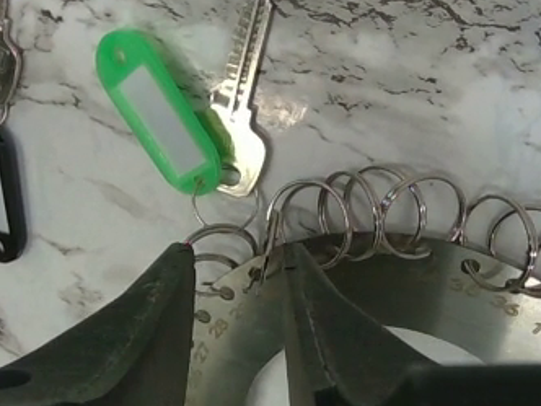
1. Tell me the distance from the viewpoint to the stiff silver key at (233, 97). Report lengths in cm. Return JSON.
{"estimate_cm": 16.4}
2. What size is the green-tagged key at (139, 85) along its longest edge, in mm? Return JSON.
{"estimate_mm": 48}
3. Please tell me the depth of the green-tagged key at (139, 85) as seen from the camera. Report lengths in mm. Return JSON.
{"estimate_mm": 168}
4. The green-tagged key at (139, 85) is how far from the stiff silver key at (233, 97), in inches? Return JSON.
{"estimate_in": 1.0}
